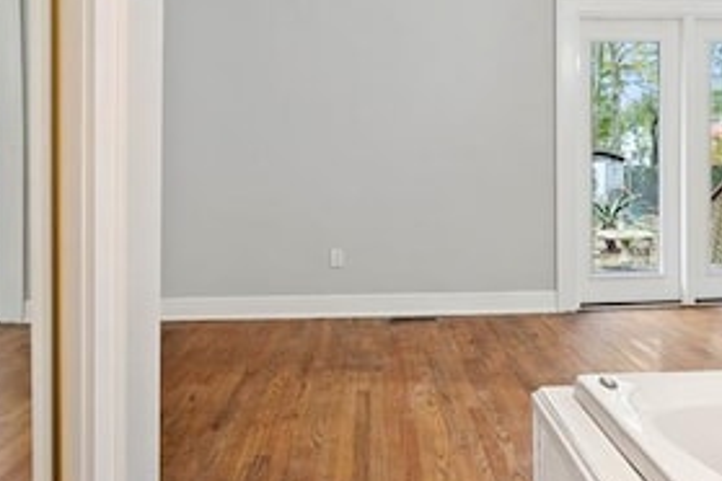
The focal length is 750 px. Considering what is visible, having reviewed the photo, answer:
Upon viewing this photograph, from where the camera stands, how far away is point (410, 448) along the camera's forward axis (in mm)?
2675

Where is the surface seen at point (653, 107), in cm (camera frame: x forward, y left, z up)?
(458, -190, 86)

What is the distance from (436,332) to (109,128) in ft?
10.1

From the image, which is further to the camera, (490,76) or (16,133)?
(490,76)

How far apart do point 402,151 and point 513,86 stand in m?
0.80

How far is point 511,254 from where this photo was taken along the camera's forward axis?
4.63m

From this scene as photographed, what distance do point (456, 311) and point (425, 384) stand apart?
135cm

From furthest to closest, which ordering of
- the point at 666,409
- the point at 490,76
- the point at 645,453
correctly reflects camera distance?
the point at 490,76, the point at 666,409, the point at 645,453

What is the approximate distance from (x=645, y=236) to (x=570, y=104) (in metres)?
1.01

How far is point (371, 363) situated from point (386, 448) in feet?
3.46

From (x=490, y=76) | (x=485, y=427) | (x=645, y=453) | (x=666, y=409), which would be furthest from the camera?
(x=490, y=76)

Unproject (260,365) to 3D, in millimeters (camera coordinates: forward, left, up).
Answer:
(3781, 445, -578)

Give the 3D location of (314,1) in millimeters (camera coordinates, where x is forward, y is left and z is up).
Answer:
(4533, 262, 1463)

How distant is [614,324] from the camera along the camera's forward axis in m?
4.29

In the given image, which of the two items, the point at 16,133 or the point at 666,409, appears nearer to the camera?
the point at 16,133

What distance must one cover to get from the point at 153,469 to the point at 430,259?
299cm

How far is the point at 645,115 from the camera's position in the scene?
4.59 meters

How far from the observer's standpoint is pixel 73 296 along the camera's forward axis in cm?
140

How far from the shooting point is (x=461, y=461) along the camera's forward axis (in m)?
2.53

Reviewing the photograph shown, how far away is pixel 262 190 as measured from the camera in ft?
15.4

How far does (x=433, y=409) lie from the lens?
119 inches

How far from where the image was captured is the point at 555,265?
181 inches

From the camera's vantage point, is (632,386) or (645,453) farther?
(632,386)
